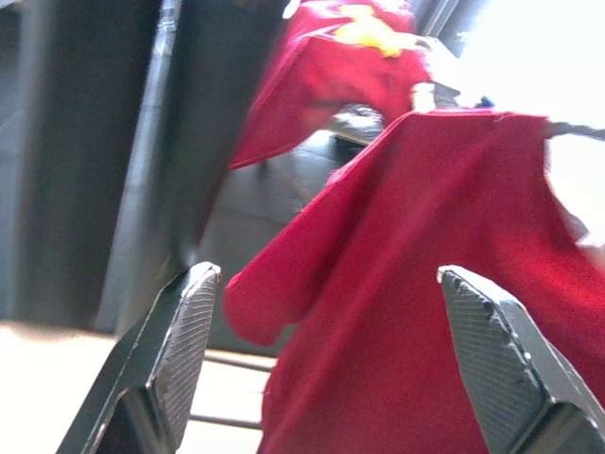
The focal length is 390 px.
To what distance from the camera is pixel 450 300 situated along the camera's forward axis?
10.8cm

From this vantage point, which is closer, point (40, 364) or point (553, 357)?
point (553, 357)

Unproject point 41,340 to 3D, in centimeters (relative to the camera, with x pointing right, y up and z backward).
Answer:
(-59.5, -26.3, -86.2)

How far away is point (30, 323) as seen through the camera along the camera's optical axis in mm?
844

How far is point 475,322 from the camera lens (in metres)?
0.092

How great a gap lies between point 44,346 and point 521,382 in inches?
40.59

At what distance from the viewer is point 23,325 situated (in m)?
0.863

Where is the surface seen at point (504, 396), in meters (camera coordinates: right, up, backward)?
(0.040, -0.035, -0.078)

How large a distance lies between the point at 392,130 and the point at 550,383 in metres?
0.272

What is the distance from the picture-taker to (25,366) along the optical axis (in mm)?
826

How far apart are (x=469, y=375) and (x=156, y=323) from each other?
0.075 meters

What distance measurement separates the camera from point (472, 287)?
9.5cm

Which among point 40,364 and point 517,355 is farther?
point 40,364

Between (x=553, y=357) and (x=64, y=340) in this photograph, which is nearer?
(x=553, y=357)

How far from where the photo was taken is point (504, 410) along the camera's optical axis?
78 millimetres

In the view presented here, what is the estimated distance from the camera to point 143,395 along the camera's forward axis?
2.61 inches

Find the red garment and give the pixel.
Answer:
(425, 283)
